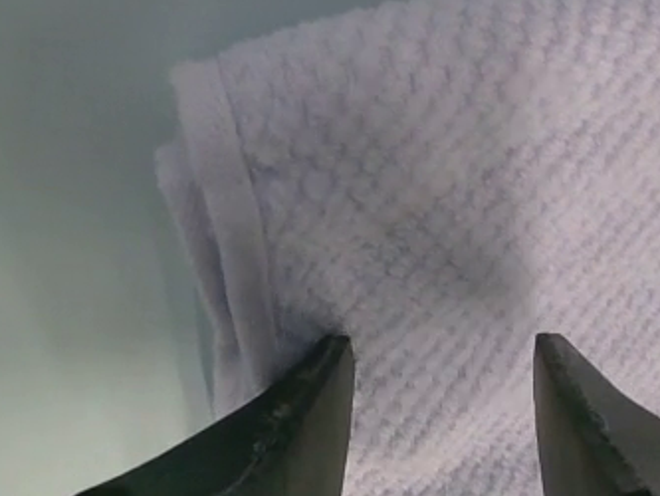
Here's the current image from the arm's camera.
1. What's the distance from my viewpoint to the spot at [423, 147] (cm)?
12.8
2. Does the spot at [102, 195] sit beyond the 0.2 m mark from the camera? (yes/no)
No
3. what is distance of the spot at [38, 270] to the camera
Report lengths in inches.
5.2
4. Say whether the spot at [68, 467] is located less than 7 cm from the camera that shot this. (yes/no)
No
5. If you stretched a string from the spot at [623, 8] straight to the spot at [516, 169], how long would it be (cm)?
3.2
